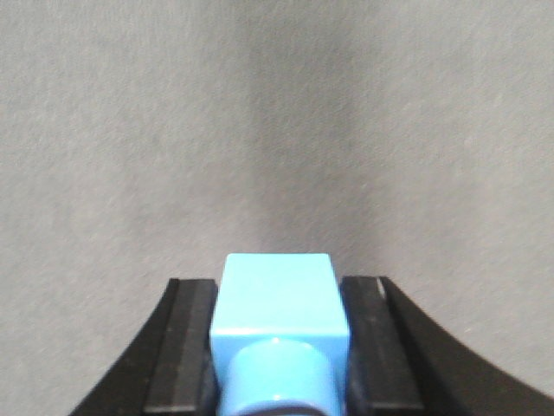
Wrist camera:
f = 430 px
pixel <303, 206> vs pixel <129, 357>, which is further away
pixel <303, 206>

From where this photo was taken, how far away is pixel <389, 320> (inches)?
3.7

How far does the camera sit from pixel <203, 213> (inches)?
8.8

